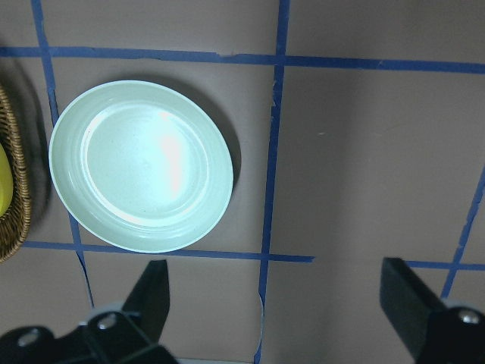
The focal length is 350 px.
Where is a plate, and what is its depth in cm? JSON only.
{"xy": [140, 164], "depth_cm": 39.4}
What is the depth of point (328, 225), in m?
0.423
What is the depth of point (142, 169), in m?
0.396
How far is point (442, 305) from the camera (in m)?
0.110
